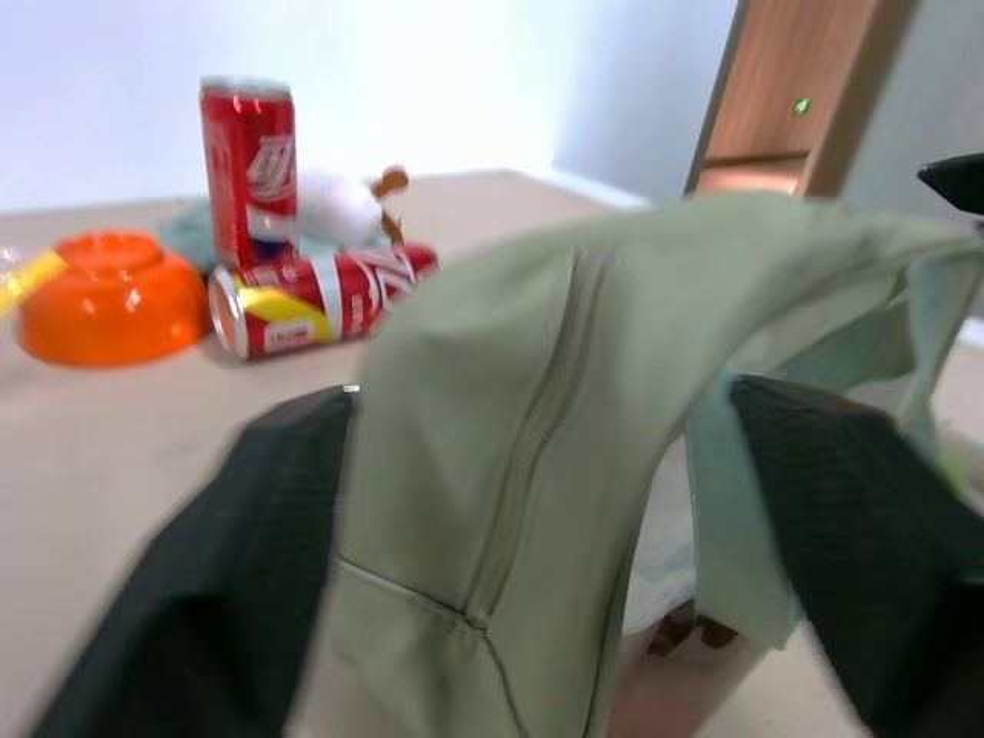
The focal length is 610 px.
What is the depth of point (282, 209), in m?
0.383
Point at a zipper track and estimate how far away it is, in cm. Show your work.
Pixel: (548, 408)
Endpoints: (482, 616), (597, 254)
Apparent size = sqrt((597 - 482)^2 + (616 - 254)^2) = 380 px
True size ≈ 7.5 cm
Depth = focal length * true size / apparent size = 610 * 7.5 / 380 = 12.0 cm
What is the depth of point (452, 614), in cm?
12.6
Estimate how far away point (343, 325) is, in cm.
36.3
